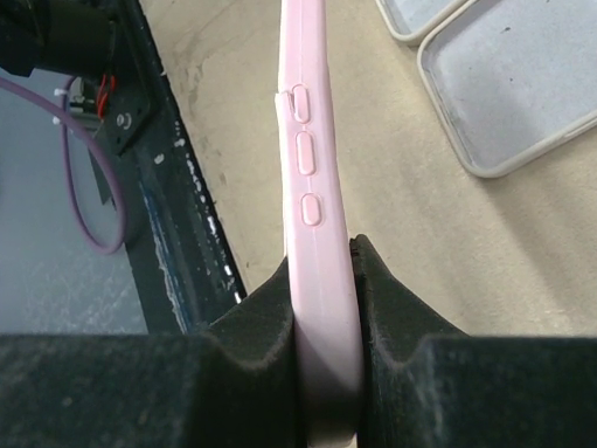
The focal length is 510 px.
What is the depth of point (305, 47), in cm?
12.4
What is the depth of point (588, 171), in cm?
20.0
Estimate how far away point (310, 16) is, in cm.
12.9
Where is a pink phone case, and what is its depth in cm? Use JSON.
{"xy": [317, 243], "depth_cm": 9.8}
